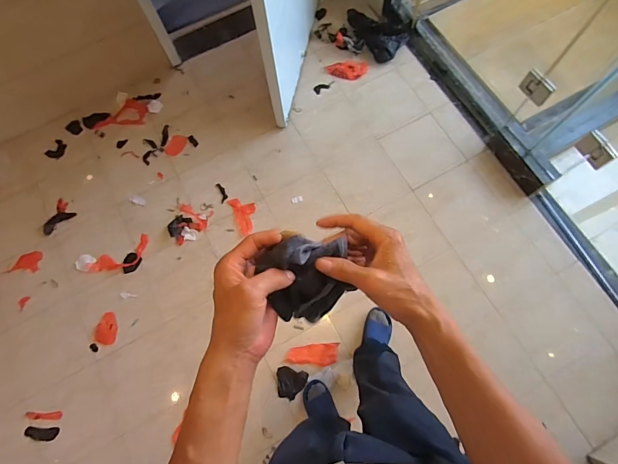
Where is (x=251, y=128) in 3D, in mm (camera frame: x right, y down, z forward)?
(-278, -495, 1724)

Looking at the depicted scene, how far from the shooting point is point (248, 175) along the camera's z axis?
5.372 feet

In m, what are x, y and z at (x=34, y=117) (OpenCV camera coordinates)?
(-1.286, -0.537, 1.686)

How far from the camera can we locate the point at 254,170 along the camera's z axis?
1.65 m

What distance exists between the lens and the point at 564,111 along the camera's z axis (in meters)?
1.57

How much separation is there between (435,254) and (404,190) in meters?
0.32

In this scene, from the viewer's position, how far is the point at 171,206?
158.6 cm

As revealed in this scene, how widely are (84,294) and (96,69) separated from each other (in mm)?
1034

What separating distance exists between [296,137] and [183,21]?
0.88m

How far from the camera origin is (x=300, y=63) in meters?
1.70

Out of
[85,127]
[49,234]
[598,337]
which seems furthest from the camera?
[85,127]

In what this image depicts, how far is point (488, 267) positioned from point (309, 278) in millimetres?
1314

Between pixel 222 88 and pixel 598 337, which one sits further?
pixel 222 88

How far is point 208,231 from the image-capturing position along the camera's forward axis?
1554 mm

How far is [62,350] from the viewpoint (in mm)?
1412

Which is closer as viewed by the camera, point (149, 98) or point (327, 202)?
point (327, 202)

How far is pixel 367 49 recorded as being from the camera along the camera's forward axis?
181.6 cm

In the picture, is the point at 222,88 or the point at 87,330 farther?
the point at 222,88

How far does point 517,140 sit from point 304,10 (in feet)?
3.64

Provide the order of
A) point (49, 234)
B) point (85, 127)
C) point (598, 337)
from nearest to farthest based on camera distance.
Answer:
point (598, 337) < point (49, 234) < point (85, 127)

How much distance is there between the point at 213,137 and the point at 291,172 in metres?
0.42

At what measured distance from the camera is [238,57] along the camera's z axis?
5.953 feet

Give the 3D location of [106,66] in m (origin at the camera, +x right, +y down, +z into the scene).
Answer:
(-0.945, -0.772, 1.676)
